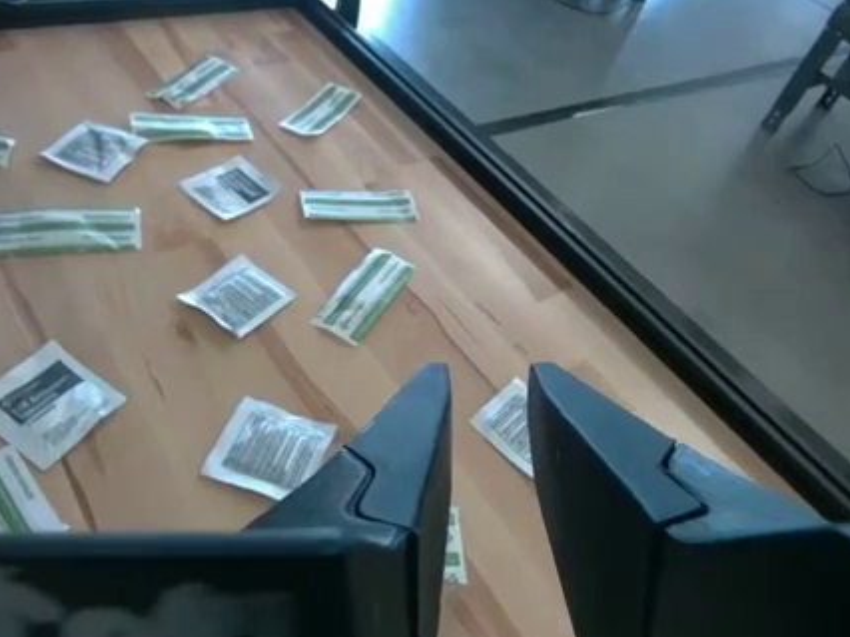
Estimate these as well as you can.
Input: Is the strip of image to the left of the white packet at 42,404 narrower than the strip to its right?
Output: Yes
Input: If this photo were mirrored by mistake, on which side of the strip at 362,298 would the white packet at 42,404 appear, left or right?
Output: Right
